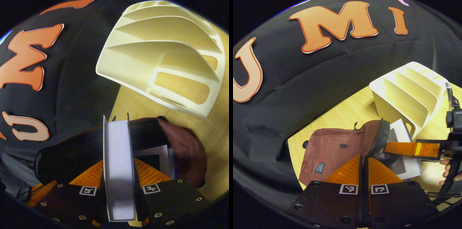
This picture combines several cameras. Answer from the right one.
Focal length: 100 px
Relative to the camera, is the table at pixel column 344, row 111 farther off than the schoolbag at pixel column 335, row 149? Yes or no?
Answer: Yes.
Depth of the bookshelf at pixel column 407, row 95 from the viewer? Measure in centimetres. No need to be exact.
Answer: Depth: 31 centimetres.
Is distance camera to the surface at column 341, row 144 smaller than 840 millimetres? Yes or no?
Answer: Yes.
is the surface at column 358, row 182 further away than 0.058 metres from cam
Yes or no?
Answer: Yes.
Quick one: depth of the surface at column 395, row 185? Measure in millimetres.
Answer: Roughly 56 millimetres.
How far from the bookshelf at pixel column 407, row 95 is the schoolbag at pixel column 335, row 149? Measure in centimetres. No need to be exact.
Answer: 35 centimetres
